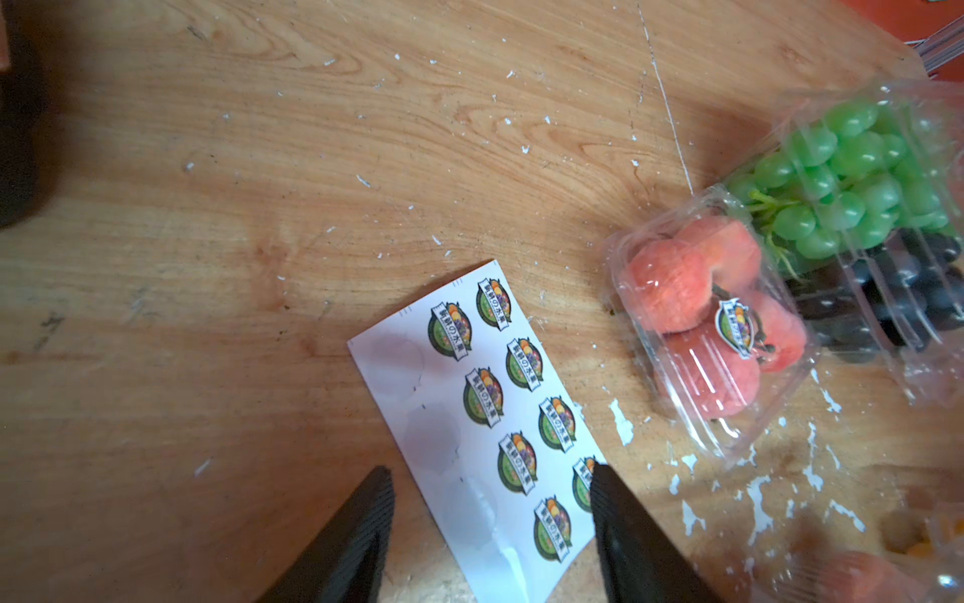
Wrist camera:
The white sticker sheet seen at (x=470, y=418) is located 4 centimetres from the end effector's fingertips.
